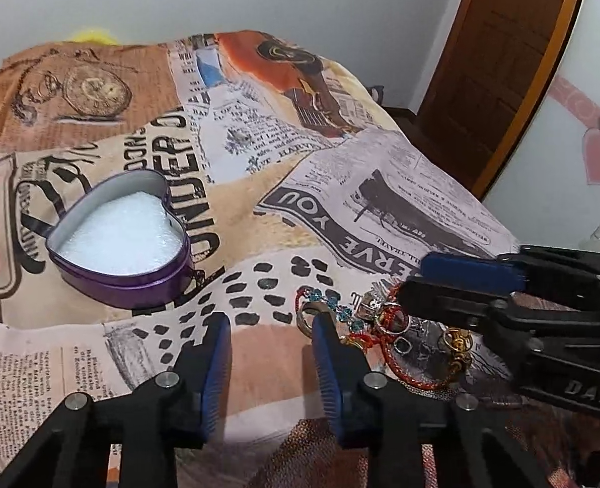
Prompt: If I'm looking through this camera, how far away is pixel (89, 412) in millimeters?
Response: 57mm

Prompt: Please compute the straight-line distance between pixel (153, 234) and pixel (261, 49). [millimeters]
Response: 610mm

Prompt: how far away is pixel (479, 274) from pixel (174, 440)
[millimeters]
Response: 149mm

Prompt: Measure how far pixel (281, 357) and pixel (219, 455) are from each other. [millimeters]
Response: 55mm

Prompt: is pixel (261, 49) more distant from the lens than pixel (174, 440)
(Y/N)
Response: Y

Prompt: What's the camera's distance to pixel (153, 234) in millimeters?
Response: 186mm

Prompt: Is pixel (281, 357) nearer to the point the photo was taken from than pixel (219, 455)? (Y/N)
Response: N

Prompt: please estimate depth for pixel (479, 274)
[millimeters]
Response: 139mm

